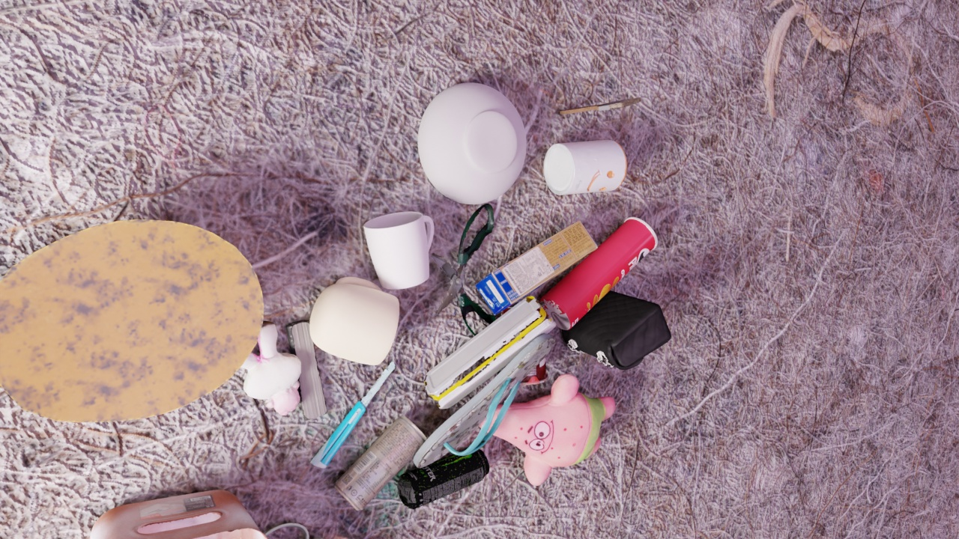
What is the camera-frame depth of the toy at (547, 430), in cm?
109.2
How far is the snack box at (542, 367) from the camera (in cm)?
106.6
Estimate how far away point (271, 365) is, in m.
0.86
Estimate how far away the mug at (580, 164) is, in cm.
108.6
